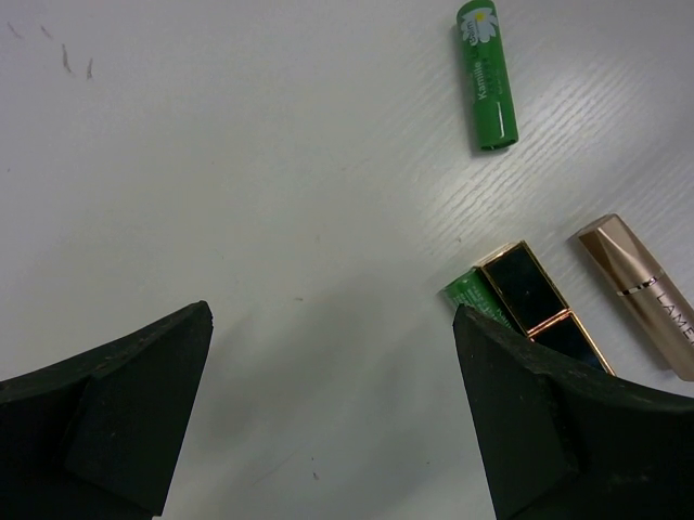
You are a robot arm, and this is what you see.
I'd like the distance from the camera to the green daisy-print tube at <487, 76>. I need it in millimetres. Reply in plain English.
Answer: The green daisy-print tube at <487, 76> appears at a camera distance of 194 mm.
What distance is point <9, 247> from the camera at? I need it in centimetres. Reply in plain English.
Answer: The distance from the camera to point <9, 247> is 25.2 cm.
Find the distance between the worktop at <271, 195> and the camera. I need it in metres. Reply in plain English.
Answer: In camera coordinates, the worktop at <271, 195> has a depth of 0.227 m.
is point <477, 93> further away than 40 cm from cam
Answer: no
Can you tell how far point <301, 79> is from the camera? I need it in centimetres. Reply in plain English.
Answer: Point <301, 79> appears at a camera distance of 22.4 cm.
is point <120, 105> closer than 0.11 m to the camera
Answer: no
